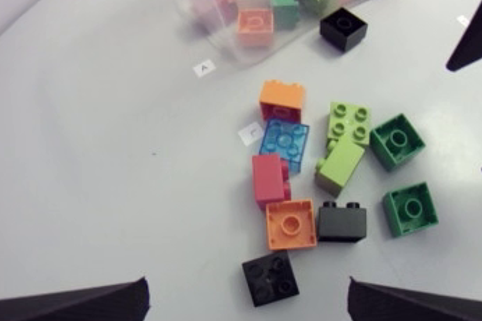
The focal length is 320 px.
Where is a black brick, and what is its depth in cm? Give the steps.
Location: (270, 275)
Edge pixels: (248, 286), (293, 271)
Apparent size = sqrt((293 - 248)^2 + (286 - 271)^2) = 47 px
True size: about 3.1 cm
Depth = focal length * true size / apparent size = 320 * 3.1 / 47 = 21.1 cm
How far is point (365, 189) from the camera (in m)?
0.226
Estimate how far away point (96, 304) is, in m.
0.071
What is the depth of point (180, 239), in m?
0.240
